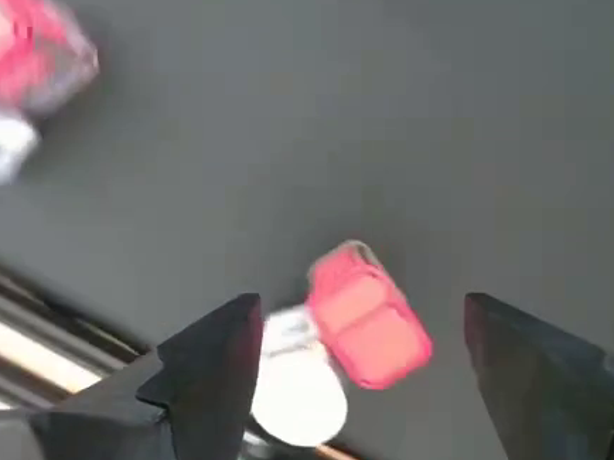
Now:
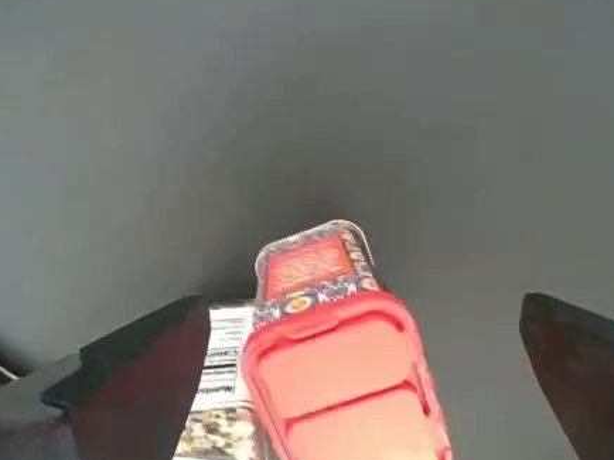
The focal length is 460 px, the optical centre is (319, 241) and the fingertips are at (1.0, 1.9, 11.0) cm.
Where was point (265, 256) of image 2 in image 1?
[313, 269]
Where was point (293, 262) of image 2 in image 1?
[329, 269]
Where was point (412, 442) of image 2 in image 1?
[405, 337]
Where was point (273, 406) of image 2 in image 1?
[327, 329]
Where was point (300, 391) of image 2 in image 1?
[338, 319]
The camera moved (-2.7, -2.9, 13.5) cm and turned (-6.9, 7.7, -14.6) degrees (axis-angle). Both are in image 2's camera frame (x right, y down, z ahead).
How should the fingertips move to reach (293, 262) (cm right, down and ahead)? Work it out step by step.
Match in image 1: (329, 269)
Lens distortion: small
With the camera's turn undone = (329, 269) rotated by (6.9, -7.7, 14.6) degrees = (267, 208)
Disparity in y = 208 - 262 = -54 px
Pixels from centre = 208 - 241 = -33 px
Depth = (focal length · move down - pixels from centre · move ahead) / disparity = (460 · (-2.9) - (-33) · 13.5) / (-54) = (-1334 - (-445.5)) / (-54) = -888.5 / (-54) = 16.5 cm
Right of the camera = (x - centre x) · depth / focal length = (293 - 319) · 16.5 / 460 = -0.9 cm
Down from the camera = (y - centre y) · depth / focal length = (262 - 241) · 16.5 / 460 = 0.8 cm
From the fingertips = (right, down, depth) - fingertips = (-0.9, 0.8, 16.5) - (1.0, 1.9, 11.0) = (-1.9, -1.1, 5.5) cm
Would closing now pinch that exact spot? no
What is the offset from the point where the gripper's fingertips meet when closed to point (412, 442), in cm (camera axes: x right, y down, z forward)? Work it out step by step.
Match in image 1: (405, 337)
Lens distortion: small
With the camera's turn undone = (405, 337) rotated by (6.9, -7.7, 14.6) degrees = (323, 290)
Disparity in y = 290 - 442 = -152 px
Pixels from centre = 290 - 241 = 49 px
Depth = (focal length · move down - pixels from centre · move ahead) / disparity = (460 · (-2.9) - 49 · 13.5) / (-152) = (-1334 - 661.5) / (-152) = -1995.5 / (-152) = 13.1 cm
Right of the camera = (x - centre x) · depth / focal length = (412 - 319) · 13.1 / 460 = 2.6 cm
Down from the camera = (y - centre y) · depth / focal length = (442 - 241) · 13.1 / 460 = 5.7 cm
From the fingertips = (right, down, depth) - fingertips = (2.6, 5.7, 13.1) - (1.0, 1.9, 11.0) = (1.6, 3.8, 2.1) cm
Would closing now pinch that exact spot? no
